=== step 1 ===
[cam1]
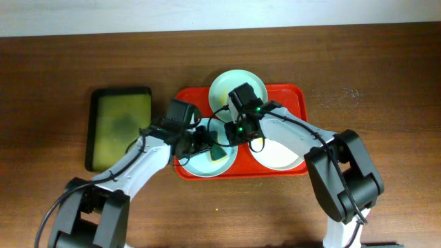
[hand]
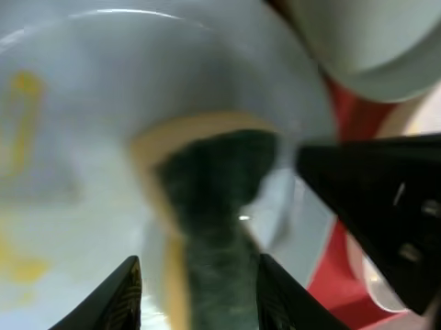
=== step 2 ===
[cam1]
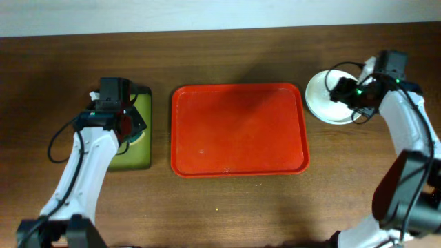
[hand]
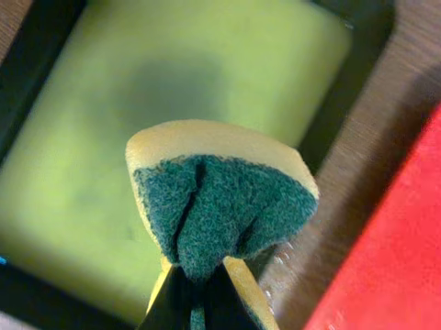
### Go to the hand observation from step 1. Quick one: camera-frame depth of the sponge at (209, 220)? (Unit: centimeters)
Around 10.6 centimetres.

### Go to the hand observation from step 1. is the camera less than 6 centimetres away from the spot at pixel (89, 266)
No.

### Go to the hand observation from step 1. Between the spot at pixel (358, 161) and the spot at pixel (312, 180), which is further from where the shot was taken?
The spot at pixel (312, 180).

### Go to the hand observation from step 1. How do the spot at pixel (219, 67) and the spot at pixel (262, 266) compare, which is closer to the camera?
The spot at pixel (262, 266).

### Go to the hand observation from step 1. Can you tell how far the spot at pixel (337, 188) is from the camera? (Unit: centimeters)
Around 14.3 centimetres.

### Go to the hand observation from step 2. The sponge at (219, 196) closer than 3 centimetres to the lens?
No.

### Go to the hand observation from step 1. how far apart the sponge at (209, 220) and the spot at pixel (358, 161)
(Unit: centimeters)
Around 7.0 centimetres.

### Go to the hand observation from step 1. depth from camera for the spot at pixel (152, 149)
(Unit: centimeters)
Around 10.6 centimetres.

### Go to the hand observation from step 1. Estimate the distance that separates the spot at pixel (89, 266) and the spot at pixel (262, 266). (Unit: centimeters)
Around 7.4 centimetres.

